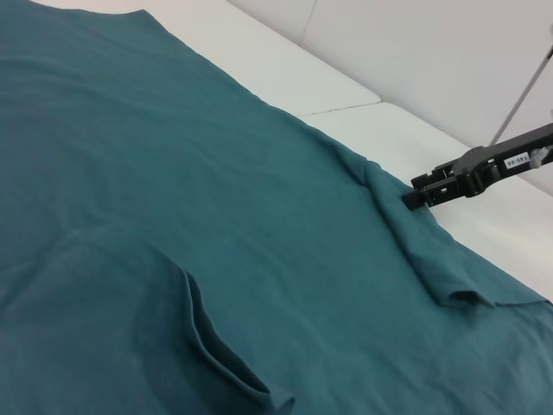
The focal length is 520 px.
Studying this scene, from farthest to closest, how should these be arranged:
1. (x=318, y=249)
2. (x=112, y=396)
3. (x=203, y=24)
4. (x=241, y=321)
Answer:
(x=203, y=24)
(x=318, y=249)
(x=241, y=321)
(x=112, y=396)

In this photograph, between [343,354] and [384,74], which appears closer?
[343,354]

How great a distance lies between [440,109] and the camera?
0.805 m

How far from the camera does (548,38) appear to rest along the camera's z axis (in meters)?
0.691

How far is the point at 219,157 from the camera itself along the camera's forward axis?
0.498m

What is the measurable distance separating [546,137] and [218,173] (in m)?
0.276

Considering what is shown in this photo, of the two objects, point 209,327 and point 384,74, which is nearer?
point 209,327

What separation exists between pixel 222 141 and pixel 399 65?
1.375 ft

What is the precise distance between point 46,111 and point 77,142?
52 mm

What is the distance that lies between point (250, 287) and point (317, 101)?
0.426 metres

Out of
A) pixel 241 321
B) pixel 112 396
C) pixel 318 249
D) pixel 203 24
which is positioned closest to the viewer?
pixel 112 396

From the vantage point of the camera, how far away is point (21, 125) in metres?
0.431

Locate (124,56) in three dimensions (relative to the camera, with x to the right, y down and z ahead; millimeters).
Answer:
(-171, -180, 621)

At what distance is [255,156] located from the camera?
526 millimetres

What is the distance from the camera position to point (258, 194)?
1.533ft

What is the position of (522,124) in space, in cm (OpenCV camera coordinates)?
(35.0, -11.9, 74.0)

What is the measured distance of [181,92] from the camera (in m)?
0.594

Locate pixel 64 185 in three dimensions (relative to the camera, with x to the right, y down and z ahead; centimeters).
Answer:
(-15.0, -1.8, 38.5)

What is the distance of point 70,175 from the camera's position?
39.8 centimetres

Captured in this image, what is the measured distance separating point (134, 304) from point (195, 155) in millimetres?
216

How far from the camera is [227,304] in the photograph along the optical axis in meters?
0.341

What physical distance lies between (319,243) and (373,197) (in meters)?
0.128

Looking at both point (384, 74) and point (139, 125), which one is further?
point (384, 74)
